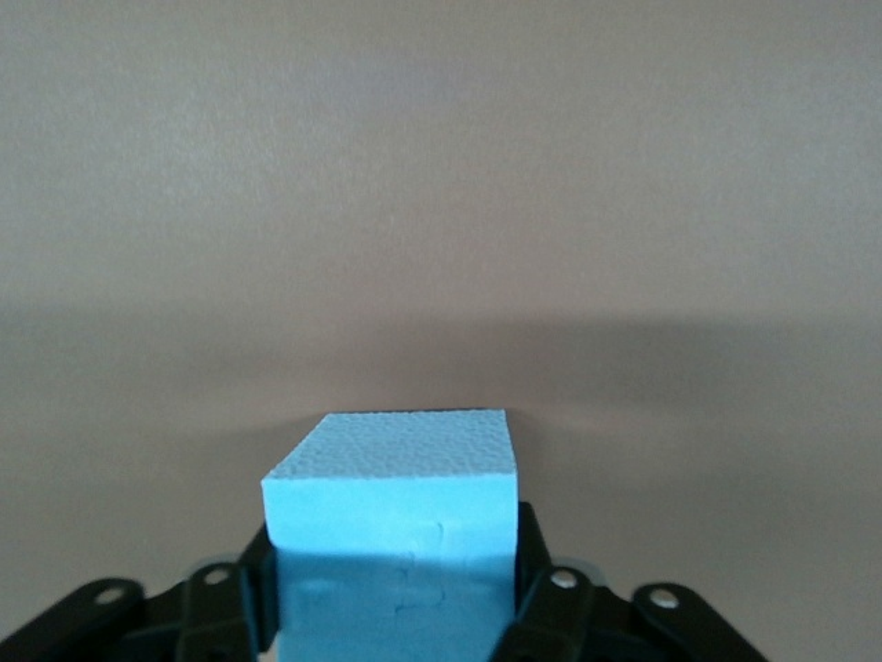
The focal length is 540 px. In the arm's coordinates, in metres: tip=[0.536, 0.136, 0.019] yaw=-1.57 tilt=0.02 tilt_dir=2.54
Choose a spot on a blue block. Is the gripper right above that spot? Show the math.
Blue block: pixel (389, 509)
Going straight down, the gripper lands at: (409, 527)
Offset right in the image ≈ -0.001 m
Offset up in the image ≈ 0.024 m
Image right, in the arm's axes = (cos(yaw), sin(yaw)) = (cos(-1.57), sin(-1.57)) = (0.001, -1.000)
Image up, in the arm's axes = (-sin(yaw), cos(yaw)) = (1.000, 0.001)
Move = offset right × image right + offset up × image up = -0.001 × (0.001, -1.000) + 0.024 × (1.000, 0.001) = (0.024, 0.001) m
Goal = tip + move = (0.536, 0.136) + (0.024, 0.001) = (0.560, 0.137) m
Distance to move = √(0.024² + 0.001²) = 0.024 m
Lined up (within 0.02 m)? 0.024 ≥ 0.02, so no
